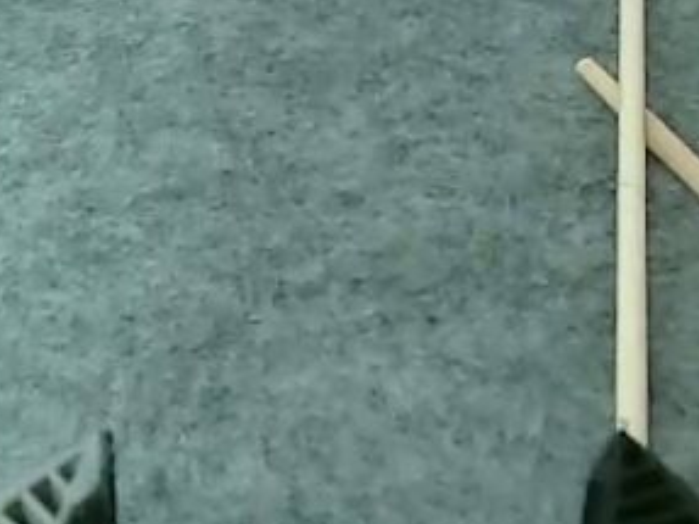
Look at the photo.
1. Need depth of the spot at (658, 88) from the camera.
Estimated at 25 centimetres.
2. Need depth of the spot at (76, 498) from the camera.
Estimated at 11 centimetres.
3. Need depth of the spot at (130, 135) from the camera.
Estimated at 24 centimetres.
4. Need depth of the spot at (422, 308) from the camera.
Estimated at 21 centimetres.
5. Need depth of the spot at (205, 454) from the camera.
Estimated at 20 centimetres.
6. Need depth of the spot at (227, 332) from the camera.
Estimated at 21 centimetres.
